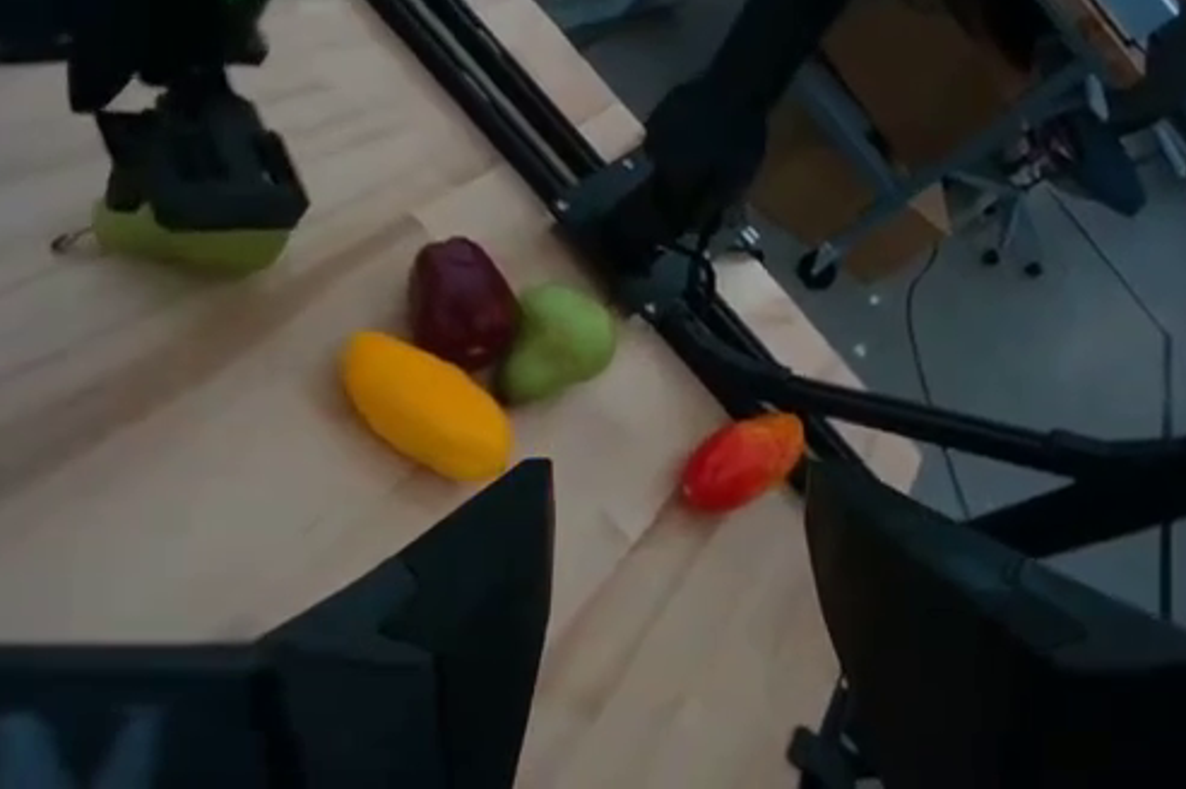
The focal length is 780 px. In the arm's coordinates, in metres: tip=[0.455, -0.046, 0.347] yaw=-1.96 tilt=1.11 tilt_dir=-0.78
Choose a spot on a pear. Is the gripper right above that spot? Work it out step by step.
Pear: pixel (566, 342)
Where the gripper would land: (157, 781)
Gap right in the image ≈ 0.149 m
Gap up in the image ≈ 0.260 m
Image right, in the arm's axes = (cos(yaw), sin(yaw)) = (cos(-1.96), sin(-1.96)) = (-0.379, -0.925)
Image up, in the arm's axes = (-sin(yaw), cos(yaw)) = (0.925, -0.379)
Move = gap right · image right + gap up · image up = 0.149 · (-0.379, -0.925) + 0.260 · (0.925, -0.379) = (0.184, -0.236) m
Goal = tip + move = (0.455, -0.046) + (0.184, -0.236) = (0.639, -0.282) m
Distance to move = √(0.184² + (-0.236)²) = 0.299 m
Lined up (within 0.02 m)? 0.299 ≥ 0.02, so no
